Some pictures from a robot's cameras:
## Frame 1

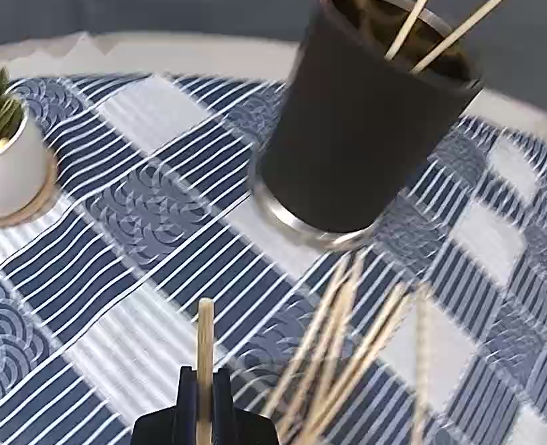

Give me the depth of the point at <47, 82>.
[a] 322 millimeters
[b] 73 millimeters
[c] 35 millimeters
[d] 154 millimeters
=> a
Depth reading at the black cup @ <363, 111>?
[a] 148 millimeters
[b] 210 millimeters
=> b
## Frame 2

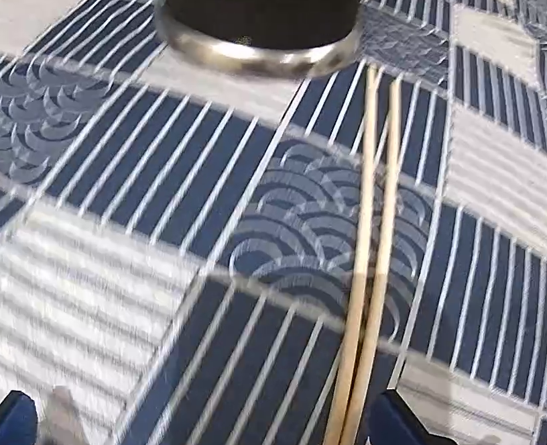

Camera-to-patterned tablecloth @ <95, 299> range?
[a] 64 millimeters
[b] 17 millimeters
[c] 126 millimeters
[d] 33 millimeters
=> c
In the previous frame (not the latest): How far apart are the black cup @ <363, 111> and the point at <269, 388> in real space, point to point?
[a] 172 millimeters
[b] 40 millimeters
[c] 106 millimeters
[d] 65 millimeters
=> a
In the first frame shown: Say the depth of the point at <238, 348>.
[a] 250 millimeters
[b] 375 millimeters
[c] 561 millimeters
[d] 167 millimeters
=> a
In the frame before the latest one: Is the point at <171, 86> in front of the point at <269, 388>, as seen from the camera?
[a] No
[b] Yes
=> a
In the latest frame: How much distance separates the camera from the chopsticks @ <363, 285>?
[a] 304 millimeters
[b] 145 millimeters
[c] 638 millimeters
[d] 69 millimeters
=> b
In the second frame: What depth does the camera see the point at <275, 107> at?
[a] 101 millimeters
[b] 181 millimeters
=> b
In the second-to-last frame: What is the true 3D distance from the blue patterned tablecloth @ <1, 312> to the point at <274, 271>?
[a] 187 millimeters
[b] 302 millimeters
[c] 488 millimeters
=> a
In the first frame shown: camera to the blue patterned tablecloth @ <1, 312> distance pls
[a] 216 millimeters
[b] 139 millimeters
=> a
